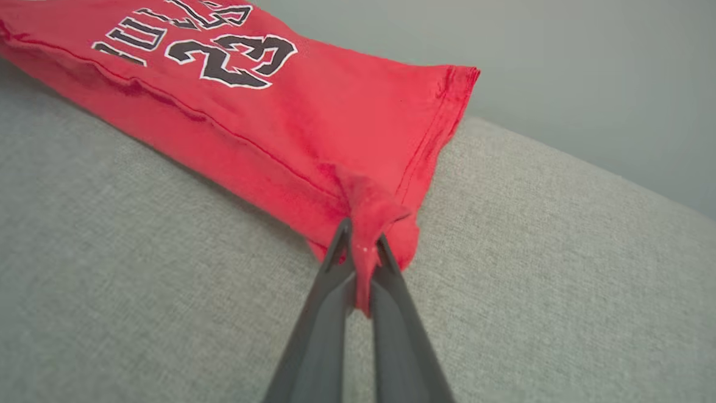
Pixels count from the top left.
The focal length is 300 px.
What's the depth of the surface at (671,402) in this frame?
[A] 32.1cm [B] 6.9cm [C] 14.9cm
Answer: C
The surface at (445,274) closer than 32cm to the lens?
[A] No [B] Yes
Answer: B
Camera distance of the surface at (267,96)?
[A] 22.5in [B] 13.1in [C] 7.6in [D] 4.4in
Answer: C
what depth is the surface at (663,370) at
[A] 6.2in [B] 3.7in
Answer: A
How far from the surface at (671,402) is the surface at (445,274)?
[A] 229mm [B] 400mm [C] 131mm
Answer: C
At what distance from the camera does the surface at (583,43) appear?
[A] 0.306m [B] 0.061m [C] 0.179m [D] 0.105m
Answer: A
